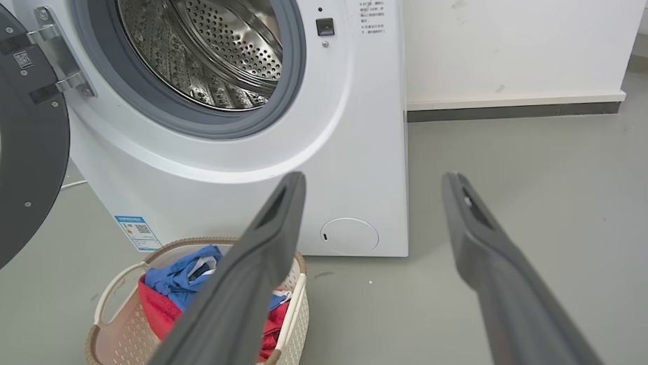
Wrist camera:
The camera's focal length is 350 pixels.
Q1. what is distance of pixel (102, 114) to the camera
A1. 24.3 inches

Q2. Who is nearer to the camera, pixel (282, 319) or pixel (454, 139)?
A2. pixel (282, 319)

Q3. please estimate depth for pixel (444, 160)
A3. 37.5 inches

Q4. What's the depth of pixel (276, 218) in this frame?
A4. 3.7 inches

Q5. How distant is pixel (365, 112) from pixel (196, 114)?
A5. 11.9 inches

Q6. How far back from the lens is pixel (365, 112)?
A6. 19.3 inches

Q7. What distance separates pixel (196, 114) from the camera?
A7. 24.2 inches

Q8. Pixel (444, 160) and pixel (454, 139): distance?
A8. 4.5 inches

